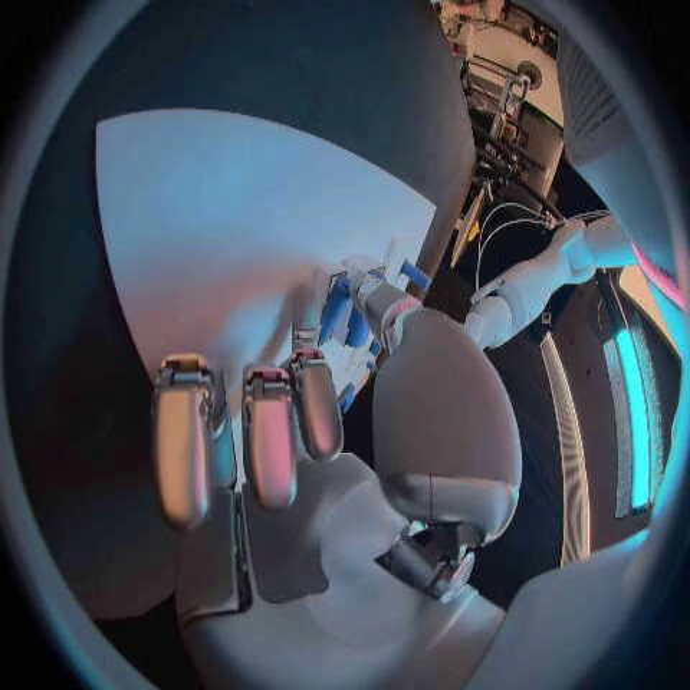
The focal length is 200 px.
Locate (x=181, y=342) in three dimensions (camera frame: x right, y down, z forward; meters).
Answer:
(-0.077, 0.000, 0.075)

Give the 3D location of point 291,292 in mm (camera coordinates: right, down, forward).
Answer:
(-33, -28, 125)

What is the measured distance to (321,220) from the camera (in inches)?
4.50

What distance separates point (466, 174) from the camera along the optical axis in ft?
1.253

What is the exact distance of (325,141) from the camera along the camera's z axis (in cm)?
8.5

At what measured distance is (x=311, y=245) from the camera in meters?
0.118

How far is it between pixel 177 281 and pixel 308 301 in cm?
9.3

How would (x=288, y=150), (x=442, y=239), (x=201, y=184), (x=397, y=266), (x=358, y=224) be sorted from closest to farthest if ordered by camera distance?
(x=201, y=184), (x=288, y=150), (x=358, y=224), (x=397, y=266), (x=442, y=239)

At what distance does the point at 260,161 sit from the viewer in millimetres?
67

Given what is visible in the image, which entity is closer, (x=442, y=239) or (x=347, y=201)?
(x=347, y=201)

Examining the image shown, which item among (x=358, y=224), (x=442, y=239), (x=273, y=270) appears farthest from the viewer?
(x=442, y=239)

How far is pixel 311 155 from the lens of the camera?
0.084m

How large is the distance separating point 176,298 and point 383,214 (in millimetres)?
174

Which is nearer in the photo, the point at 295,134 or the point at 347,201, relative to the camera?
the point at 295,134

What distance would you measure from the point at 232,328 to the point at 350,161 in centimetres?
11.2

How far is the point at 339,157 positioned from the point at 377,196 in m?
0.059

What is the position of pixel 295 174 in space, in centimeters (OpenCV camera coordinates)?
(-2.3, -7.0, 8.4)

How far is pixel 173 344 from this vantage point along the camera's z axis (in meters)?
0.072

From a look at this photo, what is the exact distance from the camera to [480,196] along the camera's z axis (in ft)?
3.474

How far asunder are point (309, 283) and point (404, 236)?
0.167 metres

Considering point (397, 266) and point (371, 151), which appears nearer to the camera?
point (371, 151)

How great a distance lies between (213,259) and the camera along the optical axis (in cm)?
7.3

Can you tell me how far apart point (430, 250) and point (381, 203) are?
1.053ft
